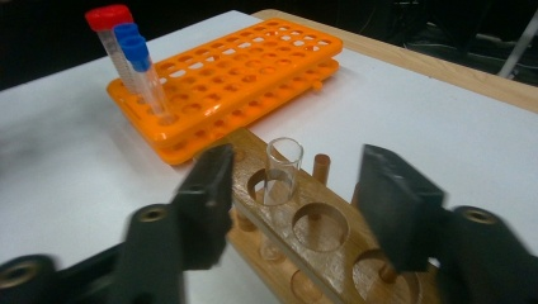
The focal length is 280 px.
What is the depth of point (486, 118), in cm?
28.2
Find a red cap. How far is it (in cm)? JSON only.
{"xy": [107, 15], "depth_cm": 19.9}
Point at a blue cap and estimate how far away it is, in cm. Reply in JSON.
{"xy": [133, 46], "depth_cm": 17.6}
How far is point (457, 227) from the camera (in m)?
0.062
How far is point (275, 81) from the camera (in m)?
0.274
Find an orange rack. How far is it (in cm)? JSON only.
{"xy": [230, 79], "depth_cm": 27.4}
